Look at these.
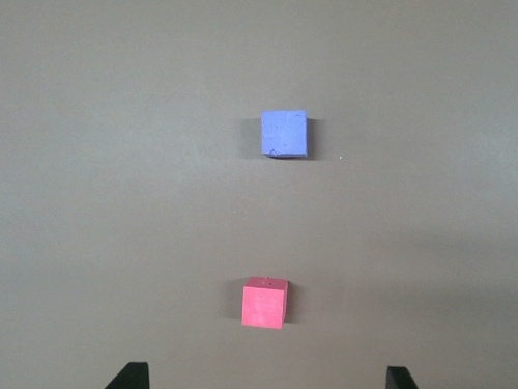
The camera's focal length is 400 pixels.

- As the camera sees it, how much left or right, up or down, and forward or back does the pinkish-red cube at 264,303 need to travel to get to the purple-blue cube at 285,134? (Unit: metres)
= 0.031 right, then 0.238 up, then 0.033 back
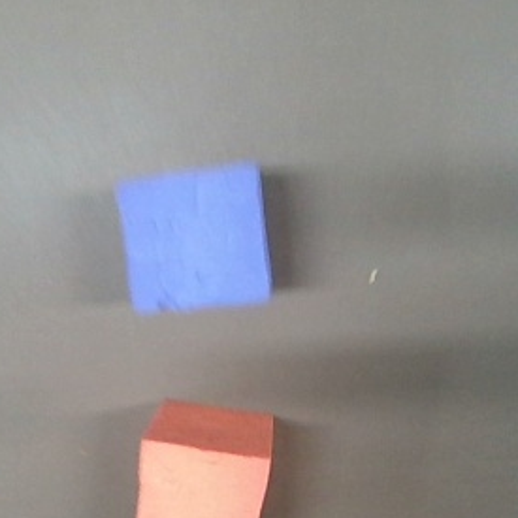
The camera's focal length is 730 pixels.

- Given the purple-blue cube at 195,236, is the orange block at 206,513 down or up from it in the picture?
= down
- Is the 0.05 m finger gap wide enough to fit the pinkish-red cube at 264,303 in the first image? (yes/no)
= no
